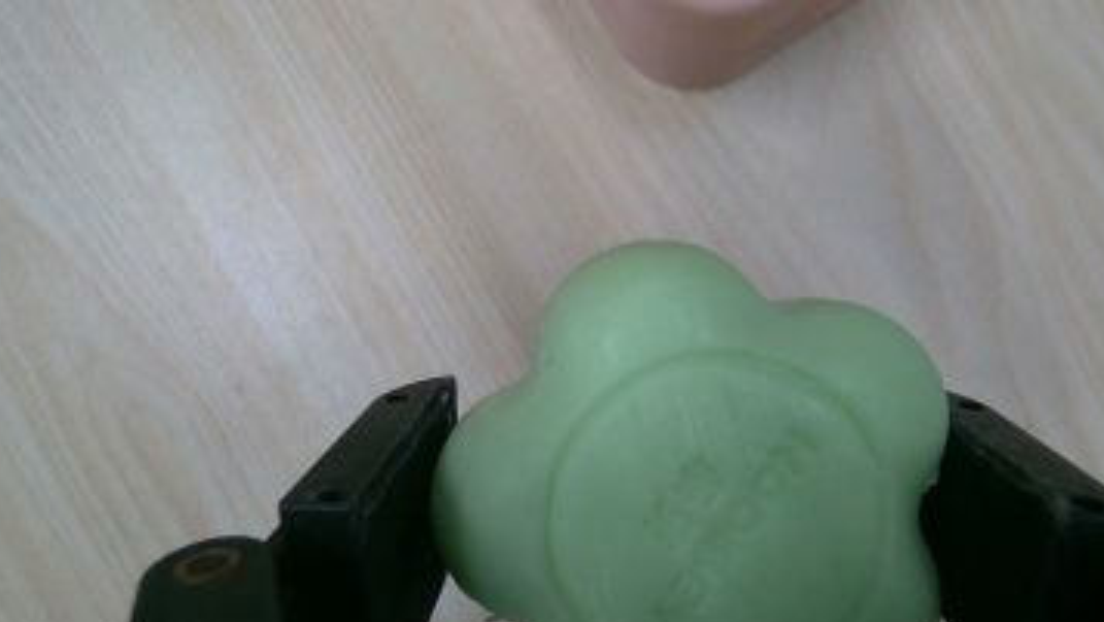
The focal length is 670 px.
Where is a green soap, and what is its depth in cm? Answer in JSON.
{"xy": [681, 487], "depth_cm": 6.9}
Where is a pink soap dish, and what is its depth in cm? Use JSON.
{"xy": [694, 41], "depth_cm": 13.4}
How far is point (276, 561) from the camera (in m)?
0.066
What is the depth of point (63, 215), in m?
0.152
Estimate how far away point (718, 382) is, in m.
0.068
